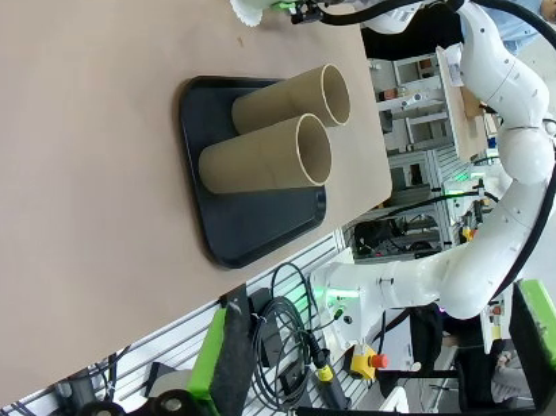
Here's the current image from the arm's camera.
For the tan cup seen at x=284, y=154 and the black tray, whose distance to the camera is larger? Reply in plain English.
The black tray is further away.
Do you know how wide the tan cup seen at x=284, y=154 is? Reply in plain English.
That'd be about 7.1 centimeters.
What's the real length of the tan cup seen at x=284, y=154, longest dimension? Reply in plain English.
It comes to about 16.9 centimeters.
